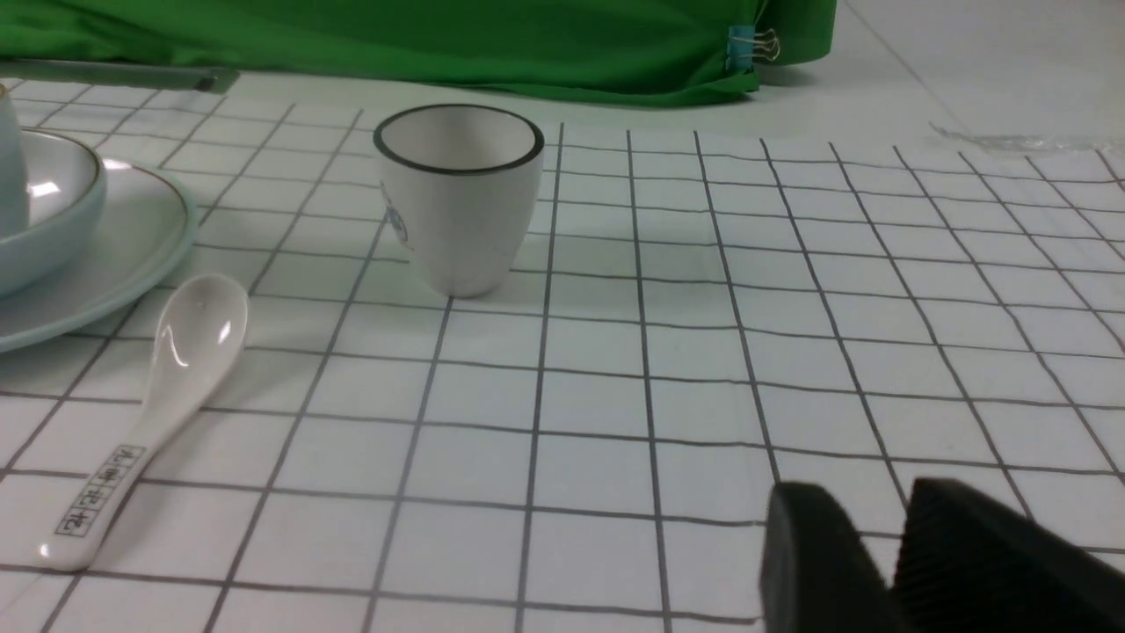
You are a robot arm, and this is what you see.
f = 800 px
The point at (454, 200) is 64 mm above the work surface.
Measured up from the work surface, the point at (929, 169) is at 0 mm.
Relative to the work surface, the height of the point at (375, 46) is 23 mm.
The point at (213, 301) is 23 mm above the work surface.
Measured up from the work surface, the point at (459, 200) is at 64 mm.
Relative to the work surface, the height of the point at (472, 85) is 0 mm.
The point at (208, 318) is 18 mm above the work surface.
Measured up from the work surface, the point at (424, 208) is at 58 mm.
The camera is 229 mm above the work surface.
